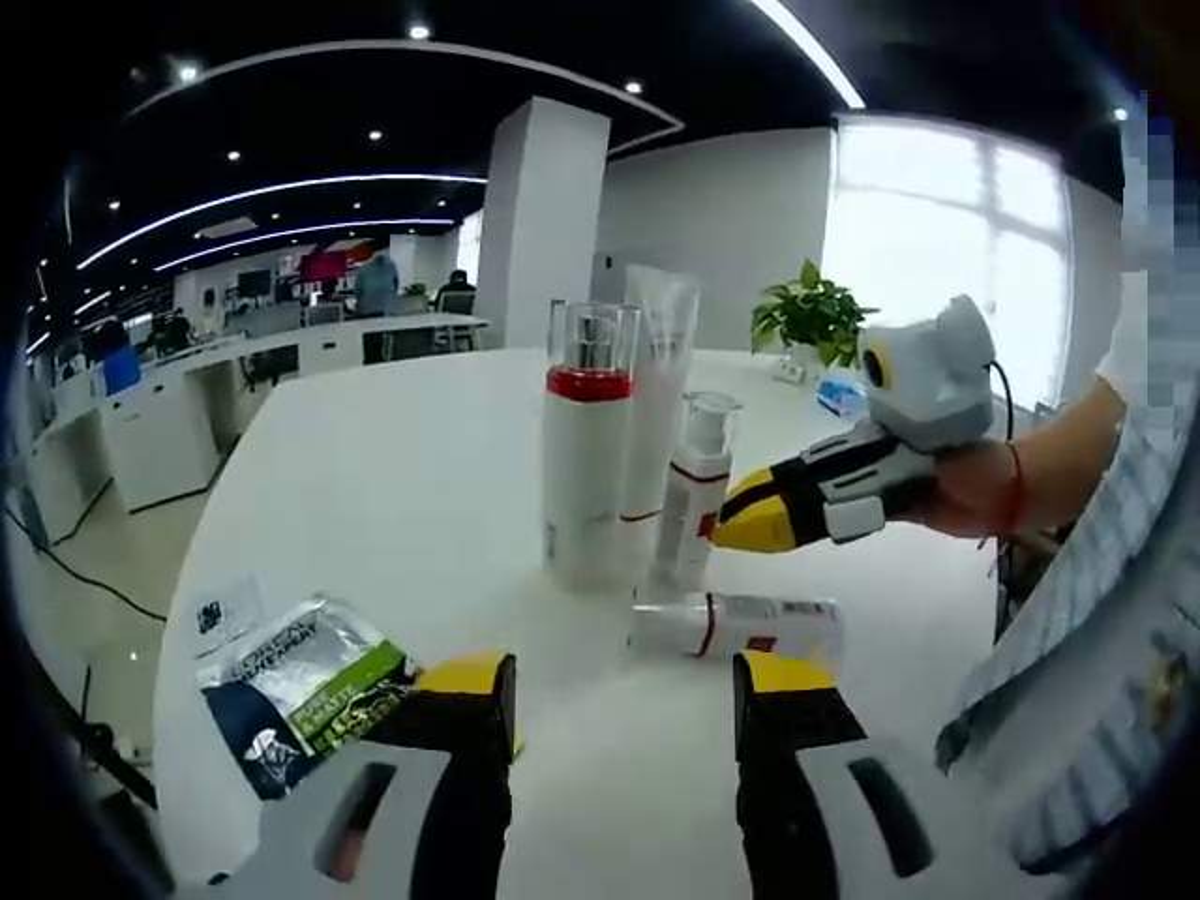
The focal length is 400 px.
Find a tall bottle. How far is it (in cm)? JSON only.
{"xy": [593, 336], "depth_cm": 18.3}
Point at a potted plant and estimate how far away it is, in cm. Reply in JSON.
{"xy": [814, 317], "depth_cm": 97.3}
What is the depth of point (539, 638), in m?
0.193
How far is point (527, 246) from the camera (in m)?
2.426
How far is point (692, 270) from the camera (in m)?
2.790
